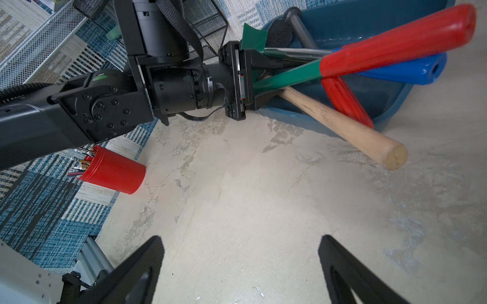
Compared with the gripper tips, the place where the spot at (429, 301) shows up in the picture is lower.
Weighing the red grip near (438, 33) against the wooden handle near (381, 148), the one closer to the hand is the wooden handle.
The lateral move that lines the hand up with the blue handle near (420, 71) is 152 mm right.
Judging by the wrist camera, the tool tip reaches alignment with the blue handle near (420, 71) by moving up.
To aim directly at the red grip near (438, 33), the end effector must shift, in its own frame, up.
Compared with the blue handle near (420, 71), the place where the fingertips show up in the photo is lower.
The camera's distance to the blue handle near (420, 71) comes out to 146 mm.
